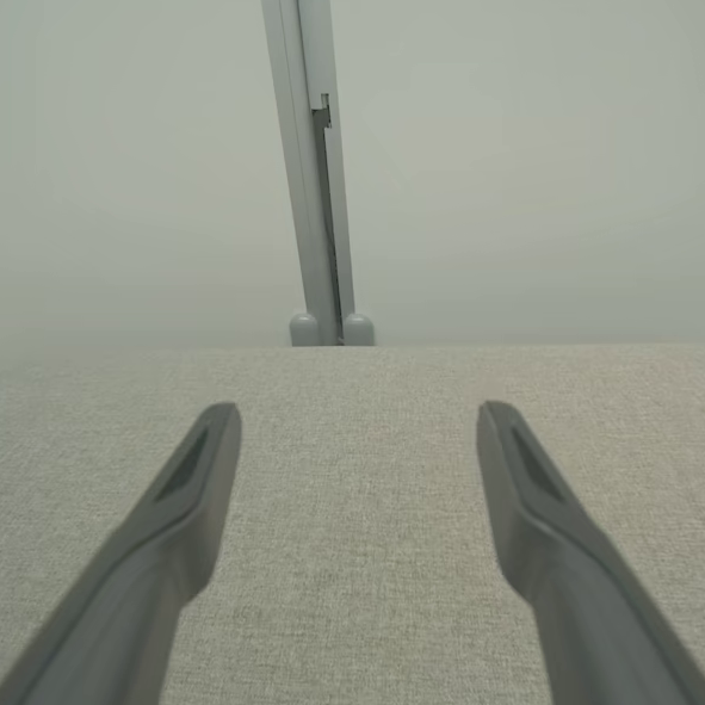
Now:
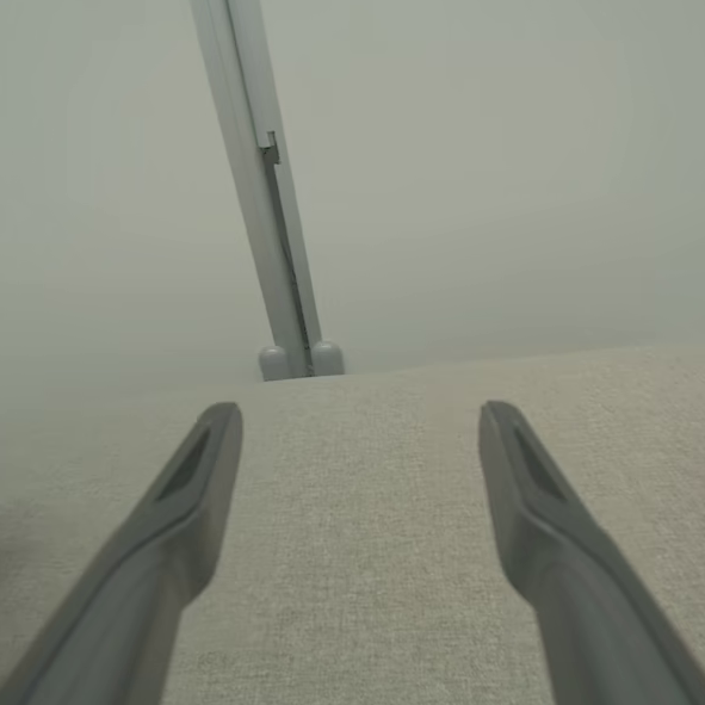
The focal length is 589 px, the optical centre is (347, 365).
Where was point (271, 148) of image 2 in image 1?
[323, 111]
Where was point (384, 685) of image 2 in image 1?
[422, 655]
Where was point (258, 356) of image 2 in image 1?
[289, 322]
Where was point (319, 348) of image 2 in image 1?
[351, 321]
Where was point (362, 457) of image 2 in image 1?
[402, 428]
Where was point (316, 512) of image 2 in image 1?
[355, 478]
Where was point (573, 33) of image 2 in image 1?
[646, 15]
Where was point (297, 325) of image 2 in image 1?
[331, 295]
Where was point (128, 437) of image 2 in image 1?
[164, 388]
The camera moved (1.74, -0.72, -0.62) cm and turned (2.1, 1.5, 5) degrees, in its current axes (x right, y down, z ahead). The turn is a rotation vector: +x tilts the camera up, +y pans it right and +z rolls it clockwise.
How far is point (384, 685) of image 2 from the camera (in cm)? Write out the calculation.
Same point in image 1: (422, 655)
Lens distortion: small
Corrected for the turn = (422, 655) rotated by (-2.1, -1.5, -5) degrees = (434, 674)
Disparity in x = 434 - 384 = 50 px
Pixels from centre = 434 - 347 = 87 px
Depth = (focal length · move right - pixels from centre · move ahead) / disparity = (589 · 1.74 - 87 · (-0.62)) / 50 = (1024.86 - (-53.94)) / 50 = 1078.8 / 50 = 21.6 cm
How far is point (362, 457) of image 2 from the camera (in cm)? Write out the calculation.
Same point in image 1: (402, 428)
Lens distortion: small
Corrected for the turn = (402, 428) rotated by (-2.1, -1.5, -5) degrees = (393, 445)
Disparity in x = 393 - 362 = 31 px
Pixels from centre = 393 - 347 = 46 px
Depth = (focal length · move right - pixels from centre · move ahead) / disparity = (589 · 1.74 - 46 · (-0.62)) / 31 = (1024.86 - (-28.52)) / 31 = 1053.38 / 31 = 34.0 cm
